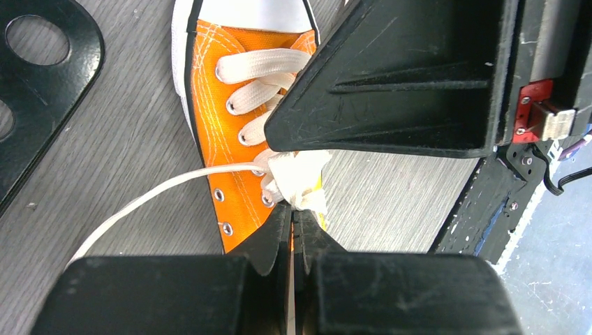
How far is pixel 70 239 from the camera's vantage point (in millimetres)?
170

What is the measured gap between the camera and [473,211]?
1.064 ft

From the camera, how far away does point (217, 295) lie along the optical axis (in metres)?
0.032

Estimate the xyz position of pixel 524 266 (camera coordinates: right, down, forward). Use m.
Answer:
(0.298, 0.127, 0.388)

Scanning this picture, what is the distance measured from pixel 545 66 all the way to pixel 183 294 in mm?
100

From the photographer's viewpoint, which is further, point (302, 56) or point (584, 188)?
point (584, 188)

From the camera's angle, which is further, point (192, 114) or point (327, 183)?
point (327, 183)

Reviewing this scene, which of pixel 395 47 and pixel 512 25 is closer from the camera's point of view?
pixel 512 25

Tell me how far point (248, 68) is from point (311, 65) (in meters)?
0.047

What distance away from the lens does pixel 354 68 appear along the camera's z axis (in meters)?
0.099

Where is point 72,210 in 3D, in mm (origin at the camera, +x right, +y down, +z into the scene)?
(-126, 24, 168)

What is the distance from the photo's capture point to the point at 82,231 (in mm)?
172

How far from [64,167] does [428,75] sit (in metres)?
0.184

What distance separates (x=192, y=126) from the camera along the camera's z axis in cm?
16.3

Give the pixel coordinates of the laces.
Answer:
(297, 185)

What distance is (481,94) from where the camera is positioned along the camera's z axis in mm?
89

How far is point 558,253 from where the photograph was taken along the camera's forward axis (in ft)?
1.380

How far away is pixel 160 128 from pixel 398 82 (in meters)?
0.141
